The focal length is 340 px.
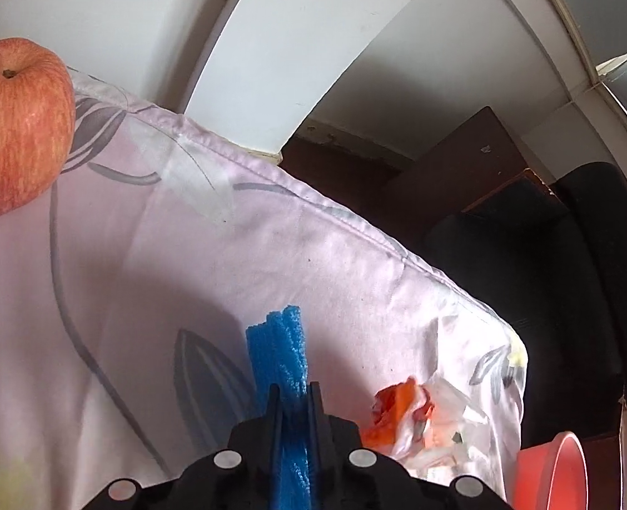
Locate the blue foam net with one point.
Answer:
(278, 342)

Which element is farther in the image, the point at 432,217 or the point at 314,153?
the point at 314,153

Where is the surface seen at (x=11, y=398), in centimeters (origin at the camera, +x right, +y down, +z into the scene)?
(-11.7, 5.0, 8.5)

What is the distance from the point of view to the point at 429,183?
77.1 cm

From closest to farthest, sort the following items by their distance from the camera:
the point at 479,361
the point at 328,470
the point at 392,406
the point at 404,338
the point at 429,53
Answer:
the point at 328,470 < the point at 392,406 < the point at 404,338 < the point at 479,361 < the point at 429,53

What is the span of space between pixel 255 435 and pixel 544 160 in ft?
5.119

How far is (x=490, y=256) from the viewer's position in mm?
693

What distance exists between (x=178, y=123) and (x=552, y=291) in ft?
3.470

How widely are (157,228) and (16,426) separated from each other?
0.113m

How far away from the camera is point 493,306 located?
60.9 cm

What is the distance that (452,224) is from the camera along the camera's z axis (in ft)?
2.309

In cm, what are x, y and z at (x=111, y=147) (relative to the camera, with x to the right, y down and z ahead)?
(-10.6, -6.2, 15.5)

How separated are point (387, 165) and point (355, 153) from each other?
0.536 feet

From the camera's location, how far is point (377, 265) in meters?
0.220

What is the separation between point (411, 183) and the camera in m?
0.817

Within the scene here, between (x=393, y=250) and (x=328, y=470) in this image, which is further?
(x=393, y=250)

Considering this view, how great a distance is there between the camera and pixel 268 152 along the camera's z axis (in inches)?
33.35

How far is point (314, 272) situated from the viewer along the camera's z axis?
19.8 cm
